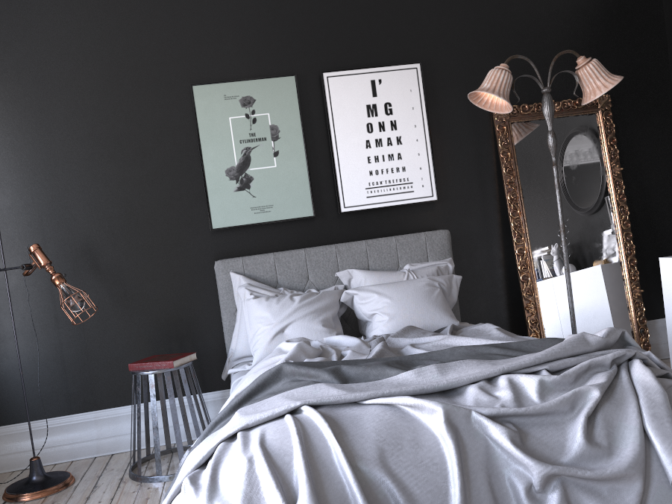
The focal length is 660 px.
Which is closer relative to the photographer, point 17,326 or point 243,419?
point 243,419

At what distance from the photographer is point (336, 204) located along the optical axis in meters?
5.06

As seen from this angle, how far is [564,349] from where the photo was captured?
2834mm

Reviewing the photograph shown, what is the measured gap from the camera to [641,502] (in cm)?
232

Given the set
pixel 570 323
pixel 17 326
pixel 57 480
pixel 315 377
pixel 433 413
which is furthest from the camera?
pixel 570 323

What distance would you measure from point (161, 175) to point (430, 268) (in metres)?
2.10

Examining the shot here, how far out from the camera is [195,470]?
8.47 feet

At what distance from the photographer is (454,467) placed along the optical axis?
2.30 meters

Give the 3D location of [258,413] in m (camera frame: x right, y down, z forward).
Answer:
(-0.31, 0.65, 2.63)

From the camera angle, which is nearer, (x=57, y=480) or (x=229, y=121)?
(x=57, y=480)

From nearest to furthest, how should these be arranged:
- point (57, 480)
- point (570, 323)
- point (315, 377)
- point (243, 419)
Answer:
1. point (243, 419)
2. point (315, 377)
3. point (57, 480)
4. point (570, 323)

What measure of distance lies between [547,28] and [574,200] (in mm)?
1386

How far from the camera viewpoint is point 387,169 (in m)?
5.08

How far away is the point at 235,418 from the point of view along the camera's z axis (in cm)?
269

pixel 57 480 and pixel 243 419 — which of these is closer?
pixel 243 419

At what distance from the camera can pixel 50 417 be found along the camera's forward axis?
4.71 meters

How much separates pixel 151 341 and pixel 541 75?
3.67 meters

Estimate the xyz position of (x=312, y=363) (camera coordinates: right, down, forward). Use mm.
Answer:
(-106, 508, 2998)

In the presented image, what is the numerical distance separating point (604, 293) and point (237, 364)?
292 cm

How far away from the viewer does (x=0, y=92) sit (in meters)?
4.66

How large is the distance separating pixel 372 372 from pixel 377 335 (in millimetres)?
1441

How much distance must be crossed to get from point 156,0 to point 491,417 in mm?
3906

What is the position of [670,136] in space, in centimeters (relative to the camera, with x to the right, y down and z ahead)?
(274, -95, 552)
